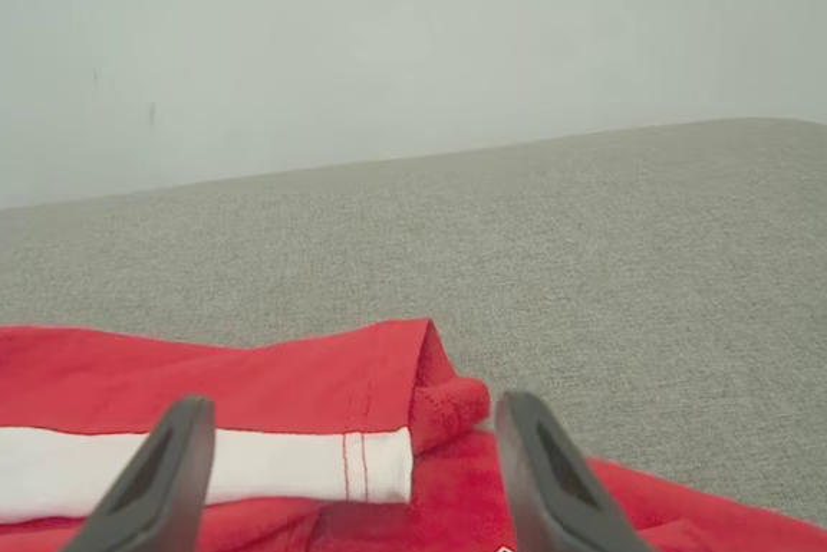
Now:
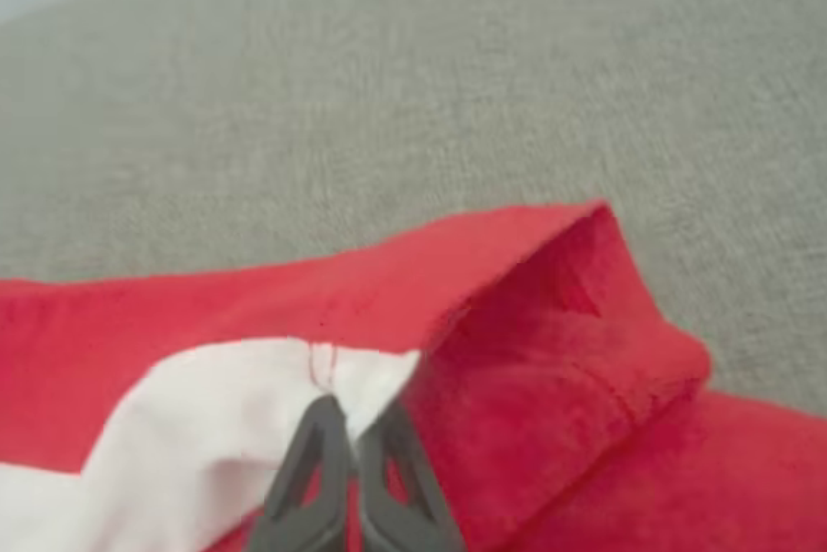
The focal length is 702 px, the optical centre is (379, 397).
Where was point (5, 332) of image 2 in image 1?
[48, 357]
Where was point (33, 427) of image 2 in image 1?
[57, 414]
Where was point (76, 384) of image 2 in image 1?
[93, 393]
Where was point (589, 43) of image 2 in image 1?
[455, 262]
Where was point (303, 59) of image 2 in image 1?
[272, 248]
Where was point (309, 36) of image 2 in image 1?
[278, 237]
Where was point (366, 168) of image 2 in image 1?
[306, 309]
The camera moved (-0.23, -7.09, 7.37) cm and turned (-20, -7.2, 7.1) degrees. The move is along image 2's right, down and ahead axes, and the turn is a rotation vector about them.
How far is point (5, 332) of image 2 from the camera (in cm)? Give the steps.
In image 1: (48, 357)
Lens distortion: small
Corrected for the turn = (48, 357) rotated by (20, 7.2, -7.1) degrees = (113, 143)
Disparity in y = 143 − 332 = -189 px
Pixels from centre = 143 − 397 = -254 px
Depth = (focal length × move down − pixels from centre × move ahead) / disparity = (702 × (-7.09) − (-254) × 7.37) / (-189) = (-4977.18 − (-1871.98)) / (-189) = -3105.2 / (-189) = 16.4 cm
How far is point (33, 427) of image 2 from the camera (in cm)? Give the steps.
In image 1: (57, 414)
Lens distortion: small
Corrected for the turn = (57, 414) rotated by (20, 7.2, -7.1) degrees = (137, 202)
Disparity in y = 202 − 427 = -225 px
Pixels from centre = 202 − 397 = -195 px
Depth = (focal length × move down − pixels from centre × move ahead) / disparity = (702 × (-7.09) − (-195) × 7.37) / (-225) = (-4977.18 − (-1437.15)) / (-225) = -3540.03 / (-225) = 15.7 cm
